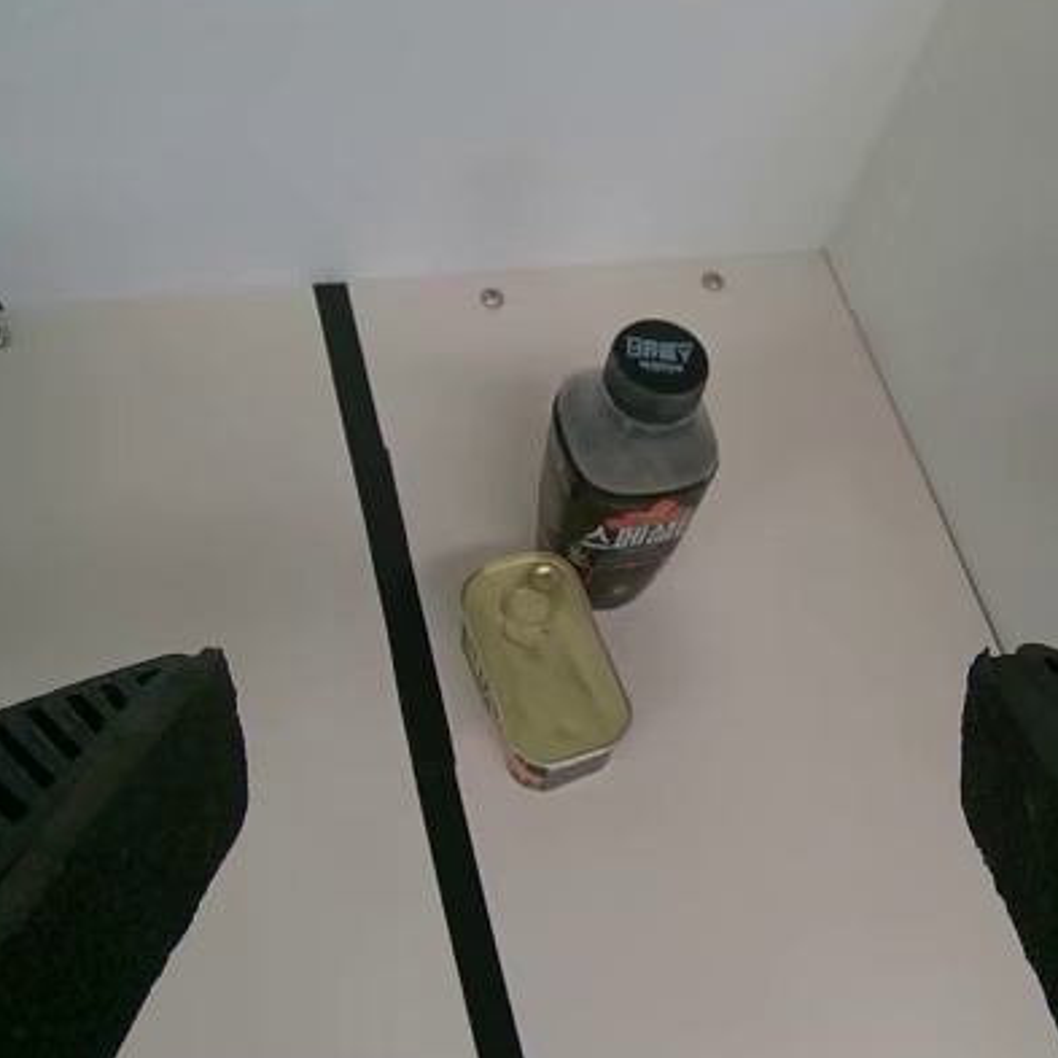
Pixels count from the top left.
Q1. How wide does the tin measure?
A1. approximately 5.9 cm

Q2. What's the end-to-end length of the tin?
A2. approximately 10.7 cm

